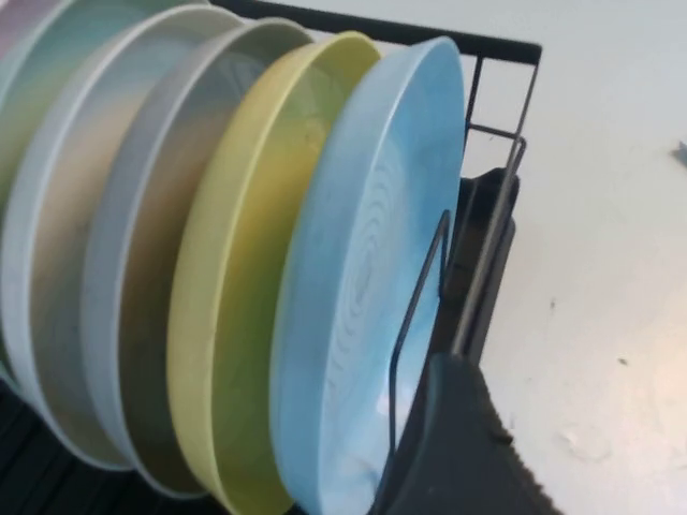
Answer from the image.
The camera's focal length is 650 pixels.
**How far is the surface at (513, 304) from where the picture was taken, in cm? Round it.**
37 cm

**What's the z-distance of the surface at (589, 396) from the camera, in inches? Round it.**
13 in

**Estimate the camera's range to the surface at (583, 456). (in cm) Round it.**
31 cm

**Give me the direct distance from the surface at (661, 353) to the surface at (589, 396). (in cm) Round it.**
5 cm

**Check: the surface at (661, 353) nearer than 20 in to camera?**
yes

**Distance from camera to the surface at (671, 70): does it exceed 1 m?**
no

